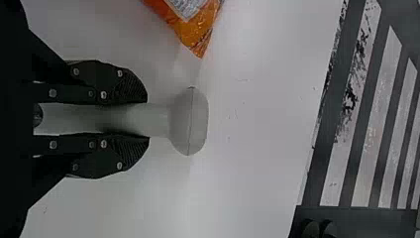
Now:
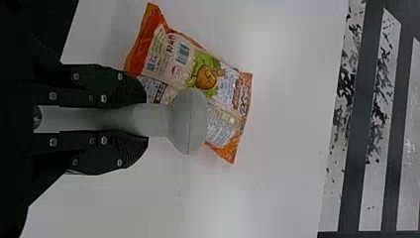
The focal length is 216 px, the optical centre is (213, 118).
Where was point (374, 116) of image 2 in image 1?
[347, 97]
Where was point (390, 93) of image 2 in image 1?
[363, 77]
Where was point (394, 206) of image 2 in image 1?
[352, 184]
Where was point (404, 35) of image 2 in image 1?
[382, 21]
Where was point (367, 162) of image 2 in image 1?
[336, 141]
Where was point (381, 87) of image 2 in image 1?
[356, 69]
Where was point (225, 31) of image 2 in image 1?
out of view
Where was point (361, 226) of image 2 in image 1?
[322, 201]
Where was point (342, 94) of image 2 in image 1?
hidden
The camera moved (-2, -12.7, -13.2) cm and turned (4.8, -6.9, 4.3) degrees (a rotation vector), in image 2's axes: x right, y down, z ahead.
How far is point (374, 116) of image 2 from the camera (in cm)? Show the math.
In image 1: (347, 97)
Lens distortion: small
With the camera's turn undone = (347, 97) rotated by (-4.8, 6.9, -4.3) degrees = (383, 102)
Parallax in y = 102 - 116 = -14 px
Pixels from centre = 102 - 118 = -16 px
Depth = (focal length * move down - pixels from centre * move ahead) / parallax = (216 * (-12.7) - (-16) * (-13.2)) / (-14) = (-2743.2 - 211.2) / (-14) = -2954.4 / (-14) = 211.0 cm
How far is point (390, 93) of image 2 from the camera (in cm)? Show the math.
In image 1: (363, 77)
Lens distortion: small
With the camera's turn undone = (363, 77) rotated by (-4.8, 6.9, -4.3) degrees = (399, 79)
Parallax in y = 79 - 93 = -14 px
Pixels from centre = 79 - 118 = -39 px
Depth = (focal length * move down - pixels from centre * move ahead) / parallax = (216 * (-12.7) - (-39) * (-13.2)) / (-14) = (-2743.2 - 514.8) / (-14) = -3258 / (-14) = 232.7 cm
